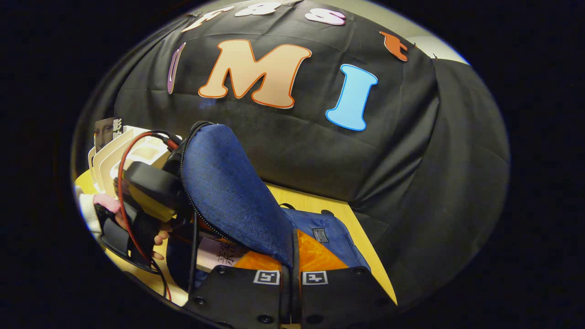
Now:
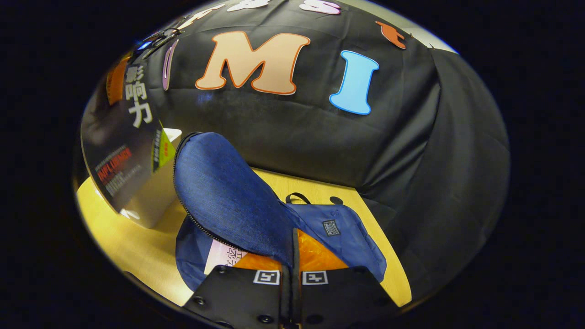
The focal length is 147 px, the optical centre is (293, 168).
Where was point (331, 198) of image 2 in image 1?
[322, 211]
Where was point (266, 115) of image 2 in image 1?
[263, 127]
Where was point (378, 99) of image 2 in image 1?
[374, 115]
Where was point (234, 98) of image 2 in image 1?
[234, 108]
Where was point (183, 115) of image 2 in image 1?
[184, 121]
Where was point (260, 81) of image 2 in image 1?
[260, 93]
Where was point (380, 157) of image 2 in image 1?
[373, 173]
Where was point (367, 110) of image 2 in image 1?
[362, 127]
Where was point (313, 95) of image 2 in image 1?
[310, 109]
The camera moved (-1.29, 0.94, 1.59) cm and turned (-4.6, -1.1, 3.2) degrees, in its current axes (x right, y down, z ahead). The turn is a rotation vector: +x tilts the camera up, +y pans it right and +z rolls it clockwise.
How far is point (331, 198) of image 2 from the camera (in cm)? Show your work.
In image 1: (322, 211)
Lens distortion: too large to triangulate
Estimated depth: about 52.2 cm
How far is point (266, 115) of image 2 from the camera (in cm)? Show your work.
In image 1: (263, 127)
Lens distortion: too large to triangulate
Estimated depth: about 48.9 cm
